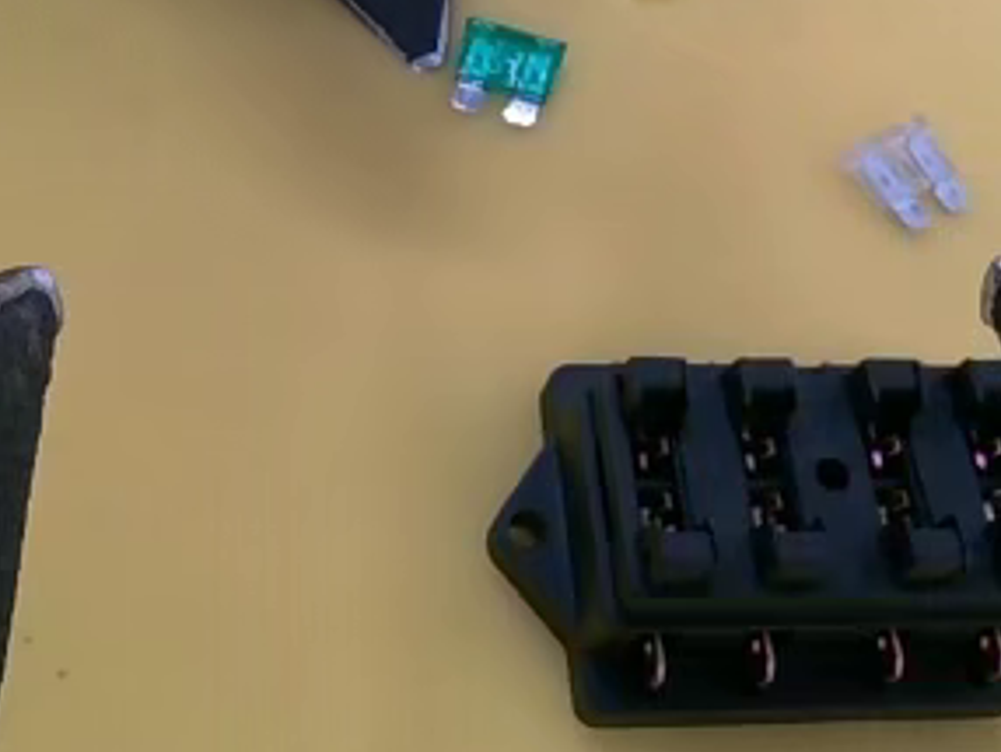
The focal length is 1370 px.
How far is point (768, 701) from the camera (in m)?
0.185
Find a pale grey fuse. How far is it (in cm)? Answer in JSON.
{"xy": [904, 173], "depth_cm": 24.8}
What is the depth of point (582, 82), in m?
0.251
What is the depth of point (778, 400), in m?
0.192
